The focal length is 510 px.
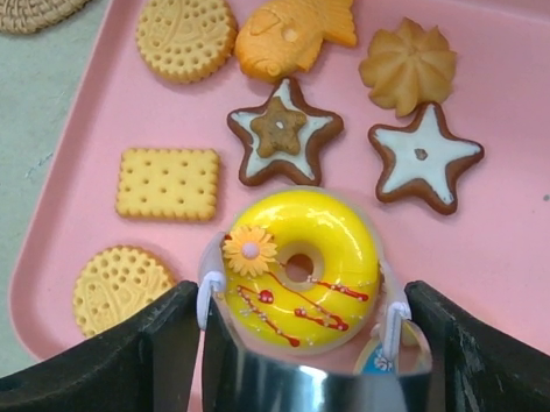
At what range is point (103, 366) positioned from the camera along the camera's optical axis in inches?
3.35

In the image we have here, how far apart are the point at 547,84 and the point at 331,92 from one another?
0.313 feet

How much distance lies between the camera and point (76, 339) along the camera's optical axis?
0.234 m

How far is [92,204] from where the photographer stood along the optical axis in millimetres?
245

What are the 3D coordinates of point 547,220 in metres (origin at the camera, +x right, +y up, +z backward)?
(0.116, -0.006, -0.208)

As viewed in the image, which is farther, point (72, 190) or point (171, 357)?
point (72, 190)

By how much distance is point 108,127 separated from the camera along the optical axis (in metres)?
0.252

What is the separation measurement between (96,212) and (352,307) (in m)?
0.131

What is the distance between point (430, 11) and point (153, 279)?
17.5 centimetres

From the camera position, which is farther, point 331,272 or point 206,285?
point 331,272

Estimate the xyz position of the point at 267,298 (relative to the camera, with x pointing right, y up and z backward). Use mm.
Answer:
(-3, -36, -193)

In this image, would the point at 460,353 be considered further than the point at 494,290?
No

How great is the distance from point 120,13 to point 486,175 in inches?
7.46

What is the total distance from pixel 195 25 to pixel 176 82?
2.8 cm

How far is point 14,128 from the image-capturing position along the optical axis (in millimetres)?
265

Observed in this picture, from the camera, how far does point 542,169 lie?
212mm

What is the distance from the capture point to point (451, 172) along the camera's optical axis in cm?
21.0

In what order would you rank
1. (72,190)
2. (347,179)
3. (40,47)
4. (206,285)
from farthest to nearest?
(40,47)
(72,190)
(347,179)
(206,285)

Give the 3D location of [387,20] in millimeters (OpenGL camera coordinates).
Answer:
(52, 86, -238)

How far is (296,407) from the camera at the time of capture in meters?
0.088

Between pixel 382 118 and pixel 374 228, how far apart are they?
51 mm

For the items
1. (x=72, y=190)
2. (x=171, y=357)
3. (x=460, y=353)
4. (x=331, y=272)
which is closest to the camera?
(x=460, y=353)

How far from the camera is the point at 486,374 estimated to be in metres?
0.080
